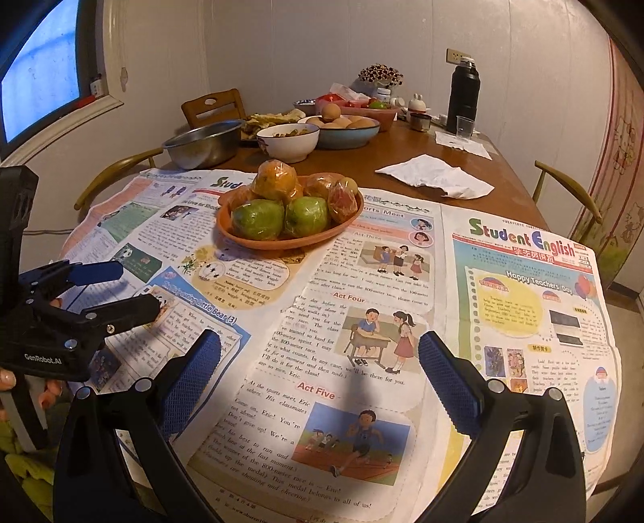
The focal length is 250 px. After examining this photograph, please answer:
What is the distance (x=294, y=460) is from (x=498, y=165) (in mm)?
707

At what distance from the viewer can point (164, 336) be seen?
0.549 feet

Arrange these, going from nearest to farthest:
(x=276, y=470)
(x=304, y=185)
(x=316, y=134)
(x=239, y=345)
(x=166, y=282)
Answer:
1. (x=276, y=470)
2. (x=239, y=345)
3. (x=166, y=282)
4. (x=304, y=185)
5. (x=316, y=134)

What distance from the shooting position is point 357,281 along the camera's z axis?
20.7cm

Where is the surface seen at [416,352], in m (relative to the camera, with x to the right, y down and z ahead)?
(0.069, 0.062, 0.158)

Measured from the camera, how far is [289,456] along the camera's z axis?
0.11 metres

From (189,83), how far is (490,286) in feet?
5.17

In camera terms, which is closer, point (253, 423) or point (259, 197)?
point (253, 423)

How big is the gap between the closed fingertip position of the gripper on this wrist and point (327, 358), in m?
0.04

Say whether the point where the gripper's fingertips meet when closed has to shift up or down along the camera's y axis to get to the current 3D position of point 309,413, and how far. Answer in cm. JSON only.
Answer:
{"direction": "down", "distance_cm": 5.3}

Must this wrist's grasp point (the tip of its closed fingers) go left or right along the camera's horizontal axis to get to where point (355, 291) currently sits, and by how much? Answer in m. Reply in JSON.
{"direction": "right", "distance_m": 0.028}

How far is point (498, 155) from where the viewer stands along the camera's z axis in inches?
21.58

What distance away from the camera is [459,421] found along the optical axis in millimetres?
63

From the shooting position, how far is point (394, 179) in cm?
36.1

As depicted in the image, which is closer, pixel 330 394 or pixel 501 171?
pixel 330 394

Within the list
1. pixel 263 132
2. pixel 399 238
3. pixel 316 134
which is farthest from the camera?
pixel 263 132

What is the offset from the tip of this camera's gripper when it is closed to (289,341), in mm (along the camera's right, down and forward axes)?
(-22, 17, 39)

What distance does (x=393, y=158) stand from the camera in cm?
43.5

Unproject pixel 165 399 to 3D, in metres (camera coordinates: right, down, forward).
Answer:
(-0.049, 0.043, 0.059)

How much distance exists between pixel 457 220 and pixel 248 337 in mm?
271

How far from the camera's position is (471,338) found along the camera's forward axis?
0.16 meters

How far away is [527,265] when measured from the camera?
21.2cm

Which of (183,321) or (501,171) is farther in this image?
(501,171)

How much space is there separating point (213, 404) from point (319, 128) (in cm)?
46.1

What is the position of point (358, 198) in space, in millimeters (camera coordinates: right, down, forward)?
(42, -73, 259)

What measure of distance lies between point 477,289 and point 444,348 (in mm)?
142

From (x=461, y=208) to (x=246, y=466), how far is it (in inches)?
14.16
